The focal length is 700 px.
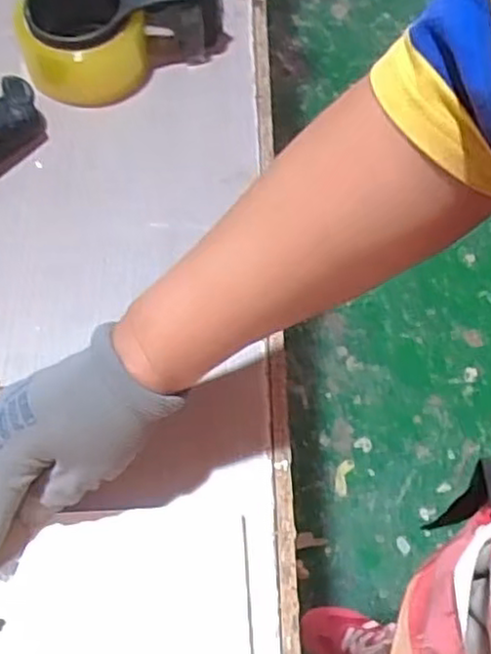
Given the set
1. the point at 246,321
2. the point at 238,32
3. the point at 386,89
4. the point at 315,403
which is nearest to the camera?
the point at 386,89

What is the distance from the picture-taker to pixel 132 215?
53.6 cm

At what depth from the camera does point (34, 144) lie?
56.8cm

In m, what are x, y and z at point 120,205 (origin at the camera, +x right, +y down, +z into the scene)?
(-0.096, -0.091, 0.539)

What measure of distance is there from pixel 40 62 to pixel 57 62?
0.01 m

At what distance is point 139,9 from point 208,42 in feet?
0.24

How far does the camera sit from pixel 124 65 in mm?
587

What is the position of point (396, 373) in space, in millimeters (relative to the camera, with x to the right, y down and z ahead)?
(297, 94, 1380)

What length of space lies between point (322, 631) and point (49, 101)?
2.938 ft

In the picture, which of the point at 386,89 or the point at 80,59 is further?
the point at 80,59

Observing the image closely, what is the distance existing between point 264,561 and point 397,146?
0.24 meters

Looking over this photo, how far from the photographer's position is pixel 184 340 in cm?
34.5

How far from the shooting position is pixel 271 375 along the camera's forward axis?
470 mm

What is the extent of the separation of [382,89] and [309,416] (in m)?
1.06

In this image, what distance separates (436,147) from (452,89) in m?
0.02

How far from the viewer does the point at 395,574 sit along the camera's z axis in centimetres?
118.1

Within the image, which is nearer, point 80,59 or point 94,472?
point 94,472

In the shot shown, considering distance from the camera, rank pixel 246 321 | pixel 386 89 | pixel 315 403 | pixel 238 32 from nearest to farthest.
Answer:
pixel 386 89, pixel 246 321, pixel 238 32, pixel 315 403

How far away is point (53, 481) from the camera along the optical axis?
0.36 meters

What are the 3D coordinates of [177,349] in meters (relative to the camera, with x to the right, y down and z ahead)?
(-0.034, 0.012, 0.346)

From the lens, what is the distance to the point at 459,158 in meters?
0.31

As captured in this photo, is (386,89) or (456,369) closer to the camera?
(386,89)

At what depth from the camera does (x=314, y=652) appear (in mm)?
1084
